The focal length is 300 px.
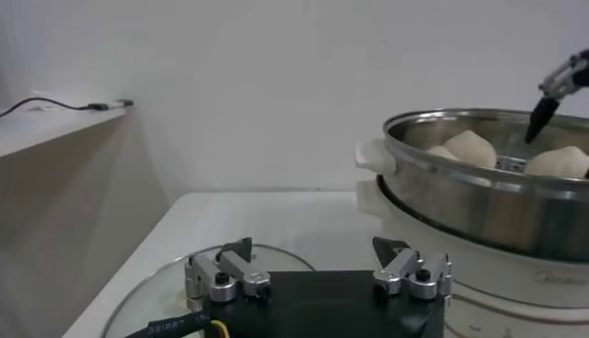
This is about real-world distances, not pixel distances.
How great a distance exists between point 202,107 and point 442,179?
53.1cm

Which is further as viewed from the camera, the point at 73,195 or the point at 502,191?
the point at 73,195

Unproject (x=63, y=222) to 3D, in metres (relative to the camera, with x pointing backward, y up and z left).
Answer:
(-0.777, -0.132, 0.609)

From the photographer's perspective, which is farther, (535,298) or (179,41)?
(179,41)

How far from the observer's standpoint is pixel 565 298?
257 millimetres

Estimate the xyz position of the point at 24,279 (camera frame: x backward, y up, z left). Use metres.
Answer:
(-0.852, -0.307, 0.776)

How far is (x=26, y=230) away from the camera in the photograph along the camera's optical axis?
0.789 m

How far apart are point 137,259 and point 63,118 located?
284mm

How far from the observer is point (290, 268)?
0.455 metres

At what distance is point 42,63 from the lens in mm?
637

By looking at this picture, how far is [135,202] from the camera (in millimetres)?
747

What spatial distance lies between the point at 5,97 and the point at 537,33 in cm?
111.9

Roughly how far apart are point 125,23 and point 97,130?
0.248 meters

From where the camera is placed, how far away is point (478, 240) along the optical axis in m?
0.265

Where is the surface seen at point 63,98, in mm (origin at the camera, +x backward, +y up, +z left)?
(-663, 162, 520)

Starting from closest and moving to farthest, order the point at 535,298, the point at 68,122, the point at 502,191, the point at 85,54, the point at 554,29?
the point at 502,191 → the point at 535,298 → the point at 68,122 → the point at 554,29 → the point at 85,54

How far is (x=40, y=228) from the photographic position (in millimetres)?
786

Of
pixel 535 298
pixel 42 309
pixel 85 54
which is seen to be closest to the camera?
pixel 535 298

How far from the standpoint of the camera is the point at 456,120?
1.513 feet

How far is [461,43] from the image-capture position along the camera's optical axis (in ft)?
1.916

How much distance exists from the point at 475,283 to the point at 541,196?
0.341 feet

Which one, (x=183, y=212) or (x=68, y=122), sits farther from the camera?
(x=183, y=212)

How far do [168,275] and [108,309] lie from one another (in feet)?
0.278
